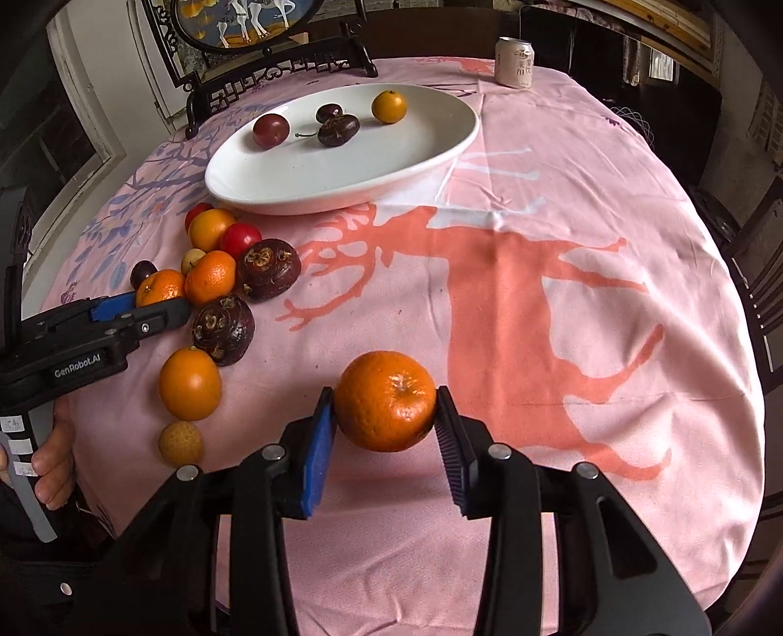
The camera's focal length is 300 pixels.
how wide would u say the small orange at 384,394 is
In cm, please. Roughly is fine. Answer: 4 centimetres
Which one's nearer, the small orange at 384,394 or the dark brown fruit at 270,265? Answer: the small orange
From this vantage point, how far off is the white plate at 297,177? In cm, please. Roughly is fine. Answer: 23 centimetres
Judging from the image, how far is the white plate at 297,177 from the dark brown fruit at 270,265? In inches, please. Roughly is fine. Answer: 4 inches
